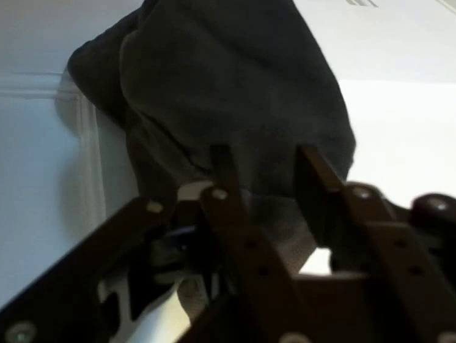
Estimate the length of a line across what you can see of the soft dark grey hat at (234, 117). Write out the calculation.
True span ≈ 11.4 cm
Edges: (136, 175), (327, 63)
Span in the image = √((327 − 136)² + (175 − 63)²) = 221 px
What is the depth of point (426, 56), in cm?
50.2
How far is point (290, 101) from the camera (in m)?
0.201
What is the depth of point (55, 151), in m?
0.306
